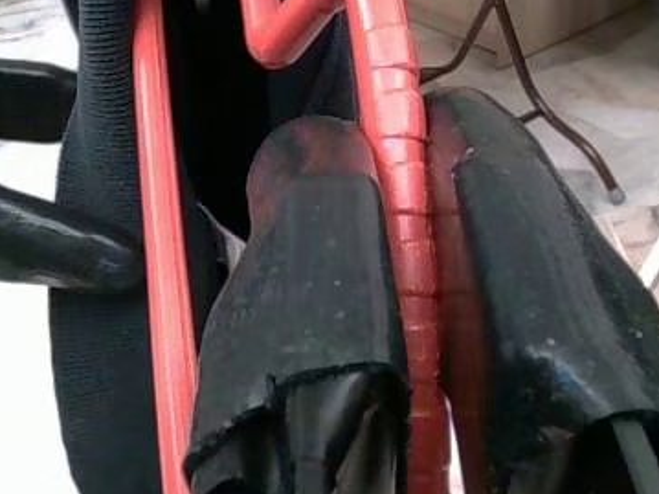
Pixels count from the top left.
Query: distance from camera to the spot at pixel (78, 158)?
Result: ~0.180 metres
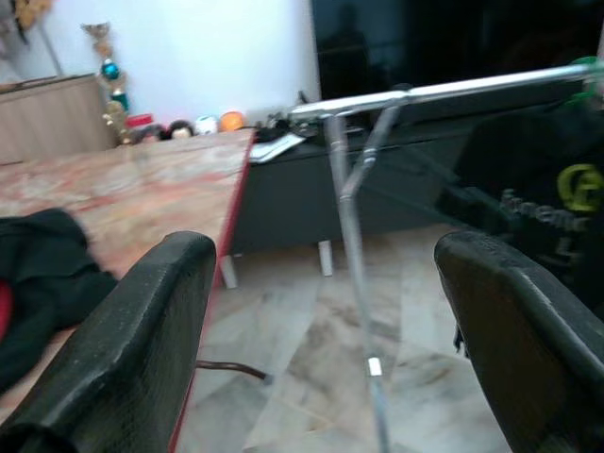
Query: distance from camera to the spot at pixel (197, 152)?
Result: ~0.817 metres
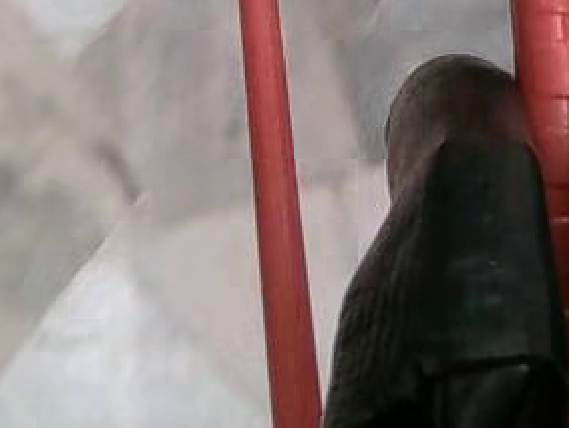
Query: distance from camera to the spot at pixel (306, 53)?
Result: ~0.924 metres
